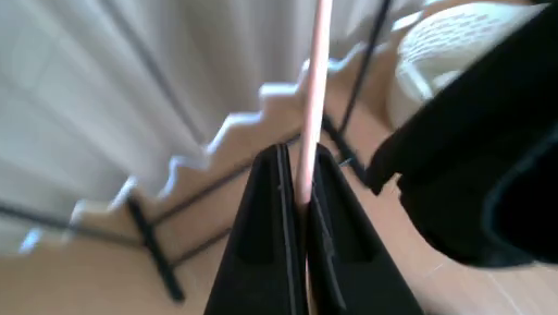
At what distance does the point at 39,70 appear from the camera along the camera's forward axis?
0.646 m

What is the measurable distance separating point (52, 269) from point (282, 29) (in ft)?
3.684

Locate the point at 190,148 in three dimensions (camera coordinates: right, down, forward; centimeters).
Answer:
(-30.4, -3.0, 121.3)

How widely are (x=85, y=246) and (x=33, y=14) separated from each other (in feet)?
2.935

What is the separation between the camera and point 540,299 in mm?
1114

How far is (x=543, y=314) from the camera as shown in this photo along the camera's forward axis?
1099 millimetres

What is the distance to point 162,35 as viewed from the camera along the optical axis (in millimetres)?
756

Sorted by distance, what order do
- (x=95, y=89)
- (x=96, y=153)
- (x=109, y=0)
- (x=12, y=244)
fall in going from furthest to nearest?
(x=12, y=244) > (x=96, y=153) > (x=95, y=89) > (x=109, y=0)

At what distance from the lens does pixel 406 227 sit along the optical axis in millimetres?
1208

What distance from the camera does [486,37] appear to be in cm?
118.2

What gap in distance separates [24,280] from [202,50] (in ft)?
3.385

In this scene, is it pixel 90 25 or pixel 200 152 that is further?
pixel 200 152

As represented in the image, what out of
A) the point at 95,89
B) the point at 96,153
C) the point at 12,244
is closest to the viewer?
the point at 95,89

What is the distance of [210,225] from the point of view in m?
1.230

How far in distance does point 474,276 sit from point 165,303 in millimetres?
1013

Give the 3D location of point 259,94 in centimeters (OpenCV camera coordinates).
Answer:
(-7.1, -22.4, 127.1)

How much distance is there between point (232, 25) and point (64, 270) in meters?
1.018

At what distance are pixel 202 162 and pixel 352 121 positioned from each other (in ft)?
1.897

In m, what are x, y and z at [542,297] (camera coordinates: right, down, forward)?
(0.824, 0.438, 1.116)

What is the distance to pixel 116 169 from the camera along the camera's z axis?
3.669 ft

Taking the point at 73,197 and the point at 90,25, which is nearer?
the point at 90,25

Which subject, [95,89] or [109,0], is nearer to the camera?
[109,0]

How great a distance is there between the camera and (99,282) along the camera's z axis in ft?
3.877
